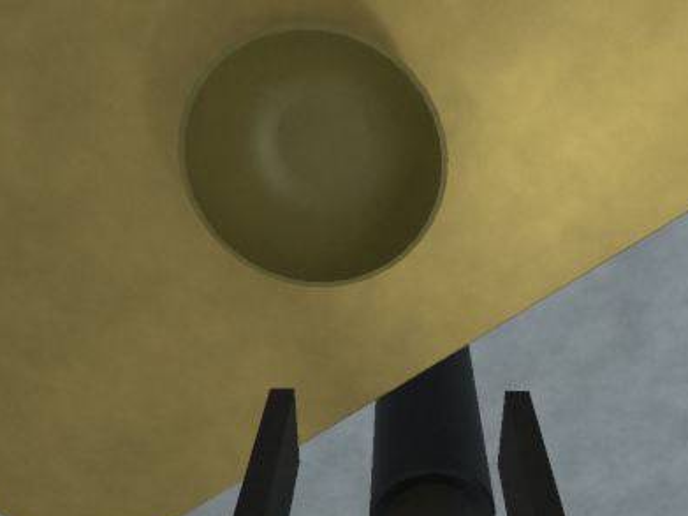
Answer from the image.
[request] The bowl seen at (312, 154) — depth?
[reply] That's 37.8 centimeters.
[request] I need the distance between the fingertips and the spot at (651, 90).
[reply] Estimated at 30.4 centimeters.
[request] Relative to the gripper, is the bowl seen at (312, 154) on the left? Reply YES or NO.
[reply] YES.
